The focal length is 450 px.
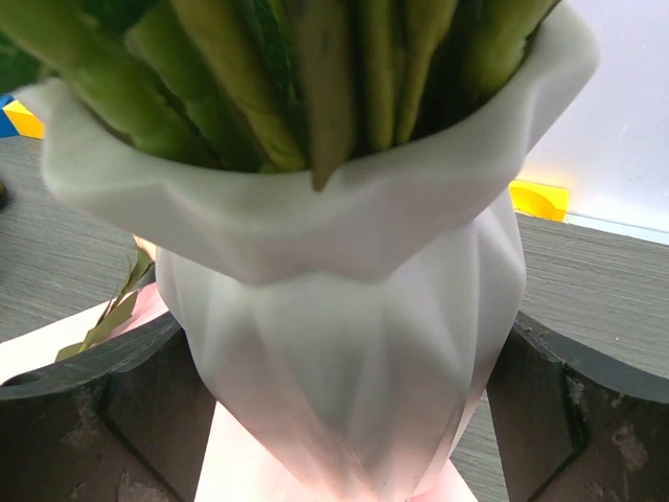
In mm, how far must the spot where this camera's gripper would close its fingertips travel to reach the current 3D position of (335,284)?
82

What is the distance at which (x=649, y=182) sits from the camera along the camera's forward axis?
0.332 metres

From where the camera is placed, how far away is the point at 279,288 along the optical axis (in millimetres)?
70

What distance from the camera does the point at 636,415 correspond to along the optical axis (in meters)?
0.061

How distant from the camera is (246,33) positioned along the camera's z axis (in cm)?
4.9

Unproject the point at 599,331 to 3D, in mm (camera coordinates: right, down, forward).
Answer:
(174, 53, 285)

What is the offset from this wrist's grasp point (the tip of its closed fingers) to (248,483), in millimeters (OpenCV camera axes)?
(-52, 107, 94)

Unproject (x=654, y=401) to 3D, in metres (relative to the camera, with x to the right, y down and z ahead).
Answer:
(0.045, 0.021, 0.059)

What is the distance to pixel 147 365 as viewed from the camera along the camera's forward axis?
0.093 metres

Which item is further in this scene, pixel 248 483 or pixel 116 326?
pixel 116 326

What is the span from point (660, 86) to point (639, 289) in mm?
138

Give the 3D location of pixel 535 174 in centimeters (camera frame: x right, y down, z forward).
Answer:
(16.8, -6.4, 36.6)

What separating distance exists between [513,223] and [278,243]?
0.050m

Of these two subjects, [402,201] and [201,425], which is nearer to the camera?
[402,201]

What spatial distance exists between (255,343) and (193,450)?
0.060 m

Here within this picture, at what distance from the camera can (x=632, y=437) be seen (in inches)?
2.44

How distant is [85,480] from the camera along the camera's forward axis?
74 mm

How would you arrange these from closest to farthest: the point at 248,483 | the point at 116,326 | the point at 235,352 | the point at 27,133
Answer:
the point at 235,352, the point at 248,483, the point at 116,326, the point at 27,133

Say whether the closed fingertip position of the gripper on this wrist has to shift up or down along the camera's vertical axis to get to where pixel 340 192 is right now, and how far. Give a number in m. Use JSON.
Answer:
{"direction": "up", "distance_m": 0.025}

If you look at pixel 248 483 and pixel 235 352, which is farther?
pixel 248 483

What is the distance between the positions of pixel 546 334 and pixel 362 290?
0.059 m

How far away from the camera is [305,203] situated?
0.059 meters

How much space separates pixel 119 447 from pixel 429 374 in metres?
0.057

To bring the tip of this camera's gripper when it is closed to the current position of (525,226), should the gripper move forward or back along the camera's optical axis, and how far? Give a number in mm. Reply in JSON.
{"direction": "forward", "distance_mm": 203}

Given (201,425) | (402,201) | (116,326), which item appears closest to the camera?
(402,201)

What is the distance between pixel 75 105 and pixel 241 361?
0.156 feet

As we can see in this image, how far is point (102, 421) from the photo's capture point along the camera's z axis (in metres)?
0.078
